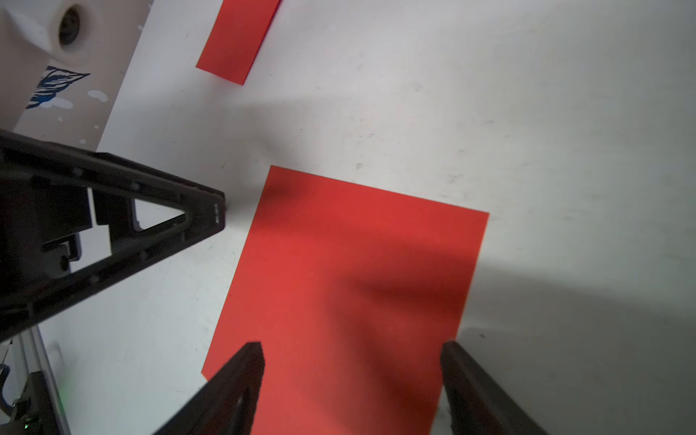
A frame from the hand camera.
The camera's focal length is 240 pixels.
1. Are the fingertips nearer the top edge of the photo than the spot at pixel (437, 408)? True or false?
true
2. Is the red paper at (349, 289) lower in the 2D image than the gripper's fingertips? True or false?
false
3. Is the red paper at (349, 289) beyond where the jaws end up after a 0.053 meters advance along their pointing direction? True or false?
false
